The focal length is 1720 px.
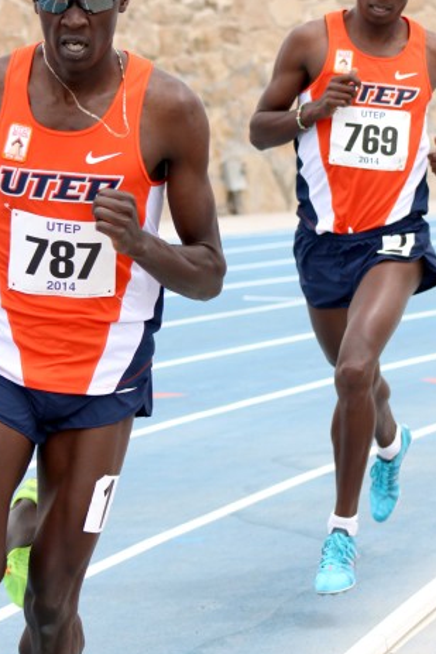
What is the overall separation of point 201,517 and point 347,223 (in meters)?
1.34

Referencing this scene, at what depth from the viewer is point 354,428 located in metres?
5.80

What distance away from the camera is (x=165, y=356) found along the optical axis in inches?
441

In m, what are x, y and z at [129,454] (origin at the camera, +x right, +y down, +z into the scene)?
(-0.42, 0.59, 8.05)

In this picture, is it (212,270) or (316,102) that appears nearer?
(212,270)

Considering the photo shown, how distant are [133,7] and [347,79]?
614 inches

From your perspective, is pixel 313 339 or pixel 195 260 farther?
pixel 313 339

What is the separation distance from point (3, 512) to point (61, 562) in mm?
196

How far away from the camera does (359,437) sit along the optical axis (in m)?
5.81

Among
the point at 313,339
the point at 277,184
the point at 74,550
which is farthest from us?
the point at 277,184

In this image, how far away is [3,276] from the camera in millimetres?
4238

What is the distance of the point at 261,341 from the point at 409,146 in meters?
5.60

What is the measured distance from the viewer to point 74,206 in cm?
410

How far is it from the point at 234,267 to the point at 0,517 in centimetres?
1249

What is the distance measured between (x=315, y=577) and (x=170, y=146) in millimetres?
2218

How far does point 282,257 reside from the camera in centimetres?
1725

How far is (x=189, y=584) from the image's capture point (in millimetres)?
5833

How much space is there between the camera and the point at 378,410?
6.52 m

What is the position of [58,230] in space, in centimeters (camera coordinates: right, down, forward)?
(-38, -23, 412)

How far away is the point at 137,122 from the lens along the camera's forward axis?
4143 millimetres

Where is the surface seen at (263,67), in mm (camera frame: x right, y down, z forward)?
(582, -3344, 22121)

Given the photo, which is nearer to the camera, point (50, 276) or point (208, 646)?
point (50, 276)

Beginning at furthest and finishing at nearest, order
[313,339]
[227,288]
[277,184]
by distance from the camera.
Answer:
[277,184] > [227,288] > [313,339]
